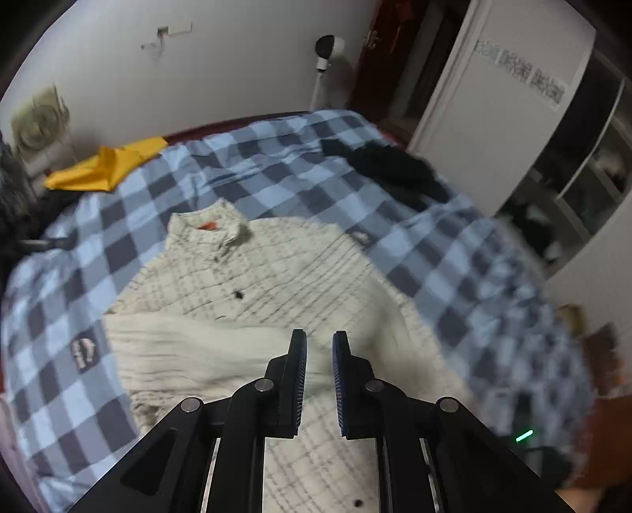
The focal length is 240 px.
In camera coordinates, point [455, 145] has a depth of 1.49 m.
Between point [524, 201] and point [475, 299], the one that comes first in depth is point [475, 299].
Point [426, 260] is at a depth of 0.56 m.
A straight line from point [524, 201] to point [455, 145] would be 0.72 m long.
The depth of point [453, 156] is 1.55 m.
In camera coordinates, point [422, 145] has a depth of 1.76 m.
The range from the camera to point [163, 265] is 0.40 m.
